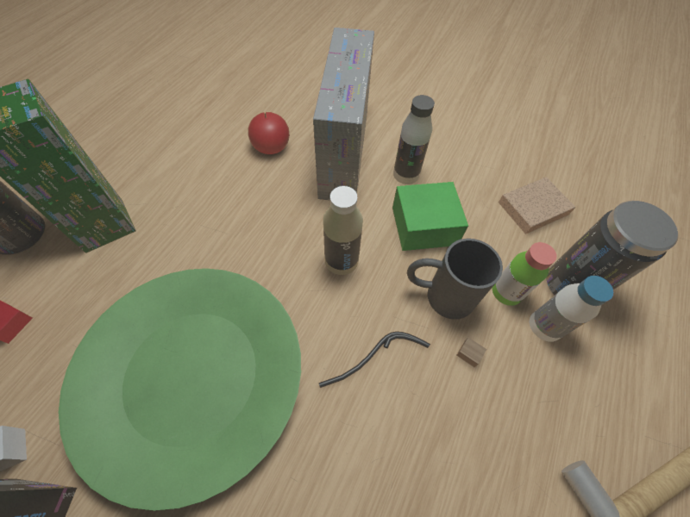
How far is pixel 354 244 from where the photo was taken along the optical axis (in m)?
0.470

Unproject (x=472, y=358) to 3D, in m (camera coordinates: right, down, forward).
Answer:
(0.155, 0.122, 0.461)

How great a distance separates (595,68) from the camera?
30.98 inches

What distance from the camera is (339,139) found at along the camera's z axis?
1.595 feet

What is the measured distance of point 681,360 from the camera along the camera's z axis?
48.2 cm

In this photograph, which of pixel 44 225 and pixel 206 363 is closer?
pixel 206 363

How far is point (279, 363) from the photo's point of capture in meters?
0.454

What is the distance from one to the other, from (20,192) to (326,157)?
1.172 ft

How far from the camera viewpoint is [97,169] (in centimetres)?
51.7

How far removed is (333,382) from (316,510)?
13.0cm

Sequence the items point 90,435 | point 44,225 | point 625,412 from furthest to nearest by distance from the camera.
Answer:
point 44,225, point 625,412, point 90,435

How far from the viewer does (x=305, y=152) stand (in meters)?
0.649

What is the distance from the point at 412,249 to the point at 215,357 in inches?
12.00

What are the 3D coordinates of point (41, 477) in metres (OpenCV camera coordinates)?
(-0.323, 0.234, 0.403)

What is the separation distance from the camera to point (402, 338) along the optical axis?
48.3cm

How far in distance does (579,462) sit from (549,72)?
724mm

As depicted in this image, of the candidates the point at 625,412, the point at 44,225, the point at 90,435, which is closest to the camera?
the point at 90,435

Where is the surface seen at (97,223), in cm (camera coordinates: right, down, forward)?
(-33.5, -4.7, 51.2)

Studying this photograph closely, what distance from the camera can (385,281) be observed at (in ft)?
1.735

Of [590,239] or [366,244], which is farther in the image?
[366,244]

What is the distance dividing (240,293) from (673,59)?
101.1 centimetres

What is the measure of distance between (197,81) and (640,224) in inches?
29.67

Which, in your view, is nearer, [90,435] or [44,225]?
[90,435]
